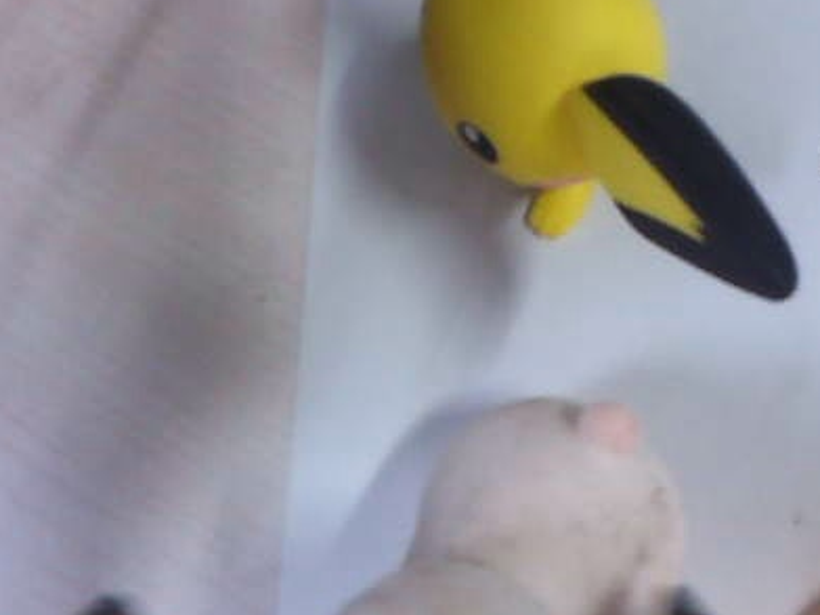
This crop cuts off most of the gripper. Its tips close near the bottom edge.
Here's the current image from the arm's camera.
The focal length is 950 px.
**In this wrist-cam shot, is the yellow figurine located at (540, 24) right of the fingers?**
yes

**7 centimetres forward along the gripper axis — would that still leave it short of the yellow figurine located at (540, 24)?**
no

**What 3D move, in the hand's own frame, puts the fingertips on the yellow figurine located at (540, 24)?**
right by 1.3 centimetres, up by 4.8 centimetres, forward by 3.6 centimetres

